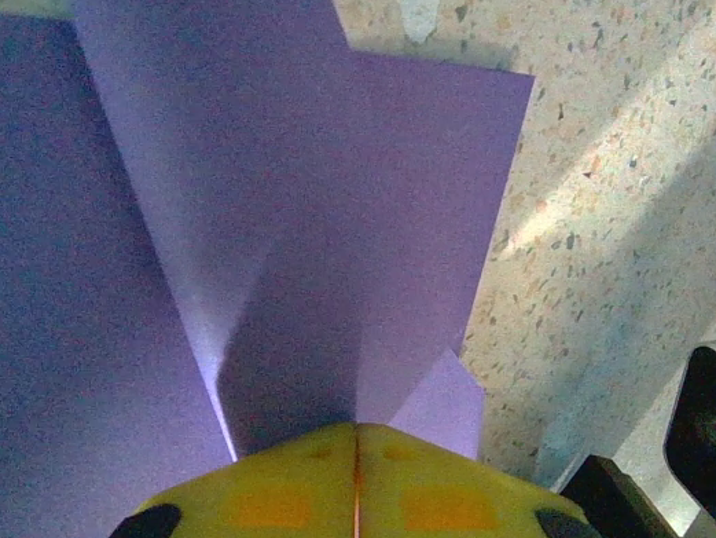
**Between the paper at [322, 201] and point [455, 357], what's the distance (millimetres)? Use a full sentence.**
A straight line from the paper at [322, 201] to point [455, 357] would be 54mm long.

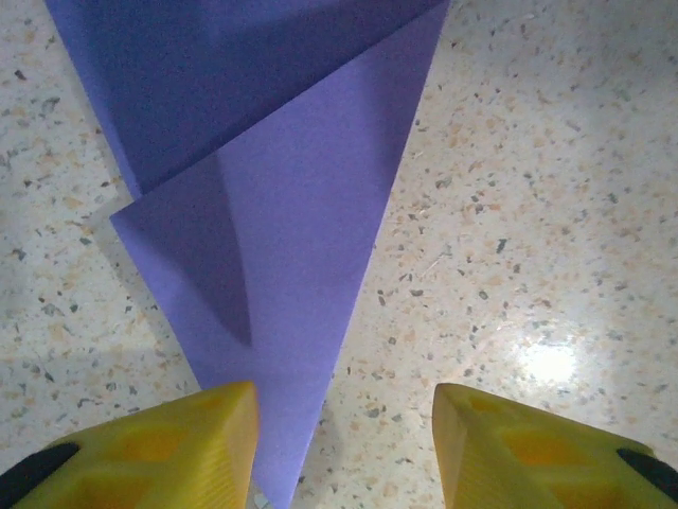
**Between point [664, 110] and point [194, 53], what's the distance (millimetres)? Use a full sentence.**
A straight line from point [664, 110] to point [194, 53] would be 172mm long.

